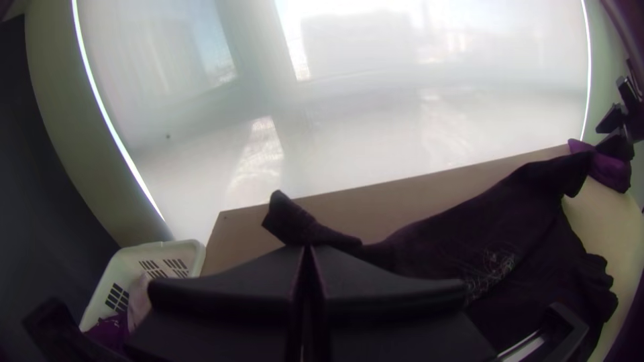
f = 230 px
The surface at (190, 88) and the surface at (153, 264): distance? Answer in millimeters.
Around 471 millimeters.
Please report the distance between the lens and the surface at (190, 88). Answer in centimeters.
Around 48.1 centimeters.
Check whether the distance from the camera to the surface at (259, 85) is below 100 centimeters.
Yes.
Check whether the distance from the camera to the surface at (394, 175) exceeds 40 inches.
No.
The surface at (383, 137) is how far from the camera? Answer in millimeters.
Around 537 millimeters.
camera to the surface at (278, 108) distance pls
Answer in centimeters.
Around 51.0 centimeters.
